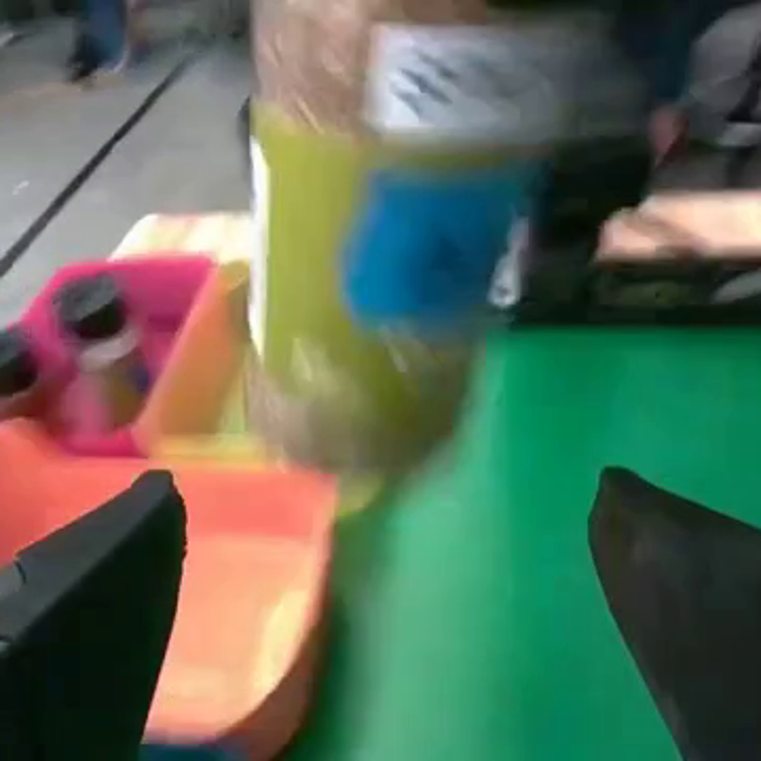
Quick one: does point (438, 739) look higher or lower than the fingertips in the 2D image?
lower

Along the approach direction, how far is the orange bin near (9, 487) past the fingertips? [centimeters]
~23.1 centimeters

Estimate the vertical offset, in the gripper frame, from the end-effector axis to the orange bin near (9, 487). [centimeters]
down by 12.2 centimeters

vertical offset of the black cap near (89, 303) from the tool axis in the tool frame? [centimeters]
down by 3.5 centimeters

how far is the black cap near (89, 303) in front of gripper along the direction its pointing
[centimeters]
~29.5 centimeters

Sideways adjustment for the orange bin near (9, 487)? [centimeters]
left by 18.1 centimeters

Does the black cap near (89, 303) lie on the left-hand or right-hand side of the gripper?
left

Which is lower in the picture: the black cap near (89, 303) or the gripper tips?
the gripper tips

